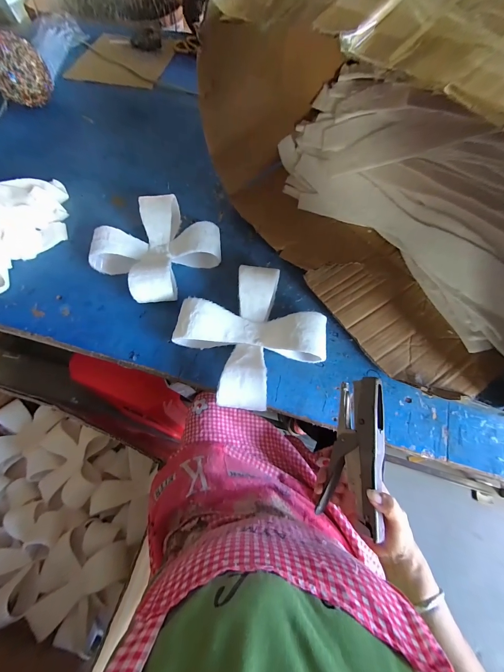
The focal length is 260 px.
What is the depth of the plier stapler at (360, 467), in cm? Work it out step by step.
Endpoints: (375, 377), (375, 542)
Physical size ≈ 22.0 cm
Size in the image = 542 - 377 = 165 px
Depth = focal length · physical size / size in the image = 260 · 22.0 / 165 = 34.7 cm
